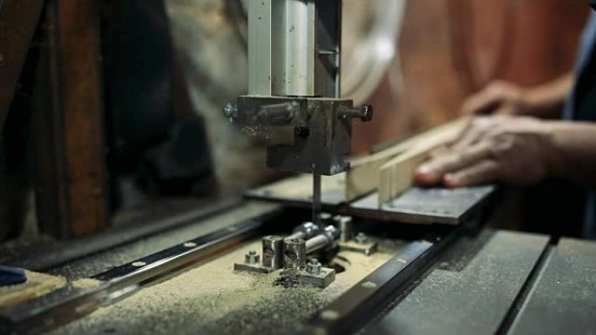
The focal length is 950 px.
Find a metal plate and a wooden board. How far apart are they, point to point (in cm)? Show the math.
Metal plate: at (425, 204), depth ~ 114.4 cm
Wooden board: at (375, 162), depth ~ 119.4 cm
Gap in the image plane ~ 7.7 cm
Depth gap = 119.4 - 114.4 = 5.0 cm
Total distance = sqrt(gap in the image plane**2 + depth gap**2) = sqrt(7.7**2 + 5.0**2) = 9.2 cm
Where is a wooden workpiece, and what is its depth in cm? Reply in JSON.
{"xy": [396, 163], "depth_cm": 117.9}
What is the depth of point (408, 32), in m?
1.710
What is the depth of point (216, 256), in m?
1.056
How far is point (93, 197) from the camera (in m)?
1.173
